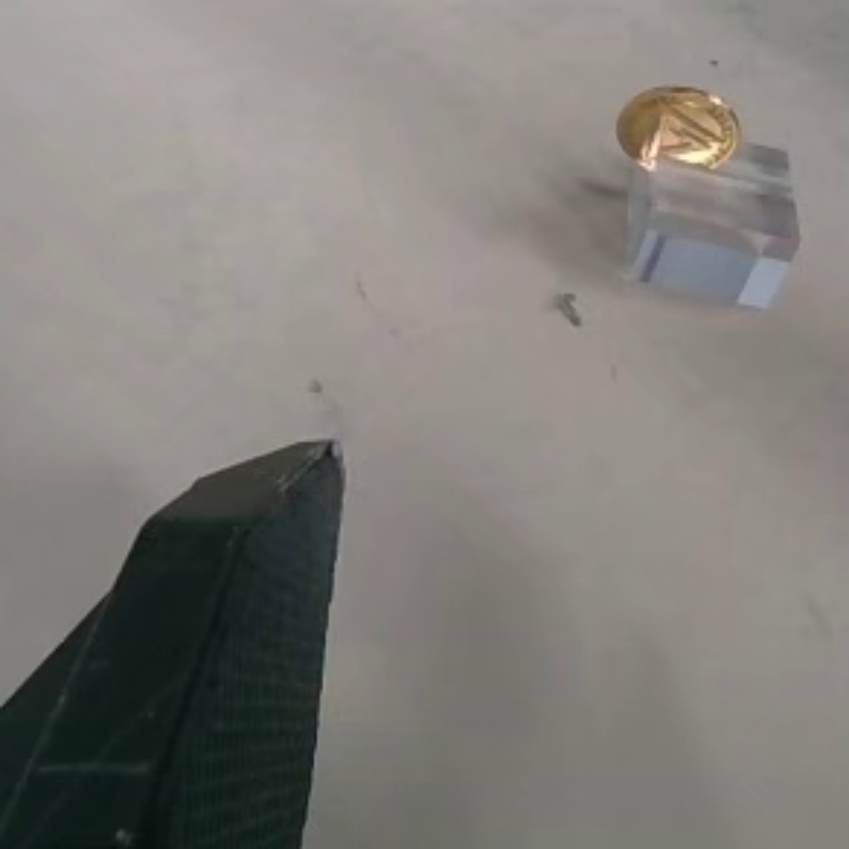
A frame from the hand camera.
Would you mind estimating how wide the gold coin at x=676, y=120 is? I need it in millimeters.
about 14 millimeters

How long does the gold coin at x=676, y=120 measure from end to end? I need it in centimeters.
about 2.4 centimeters

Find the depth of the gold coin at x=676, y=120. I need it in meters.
about 0.224 meters

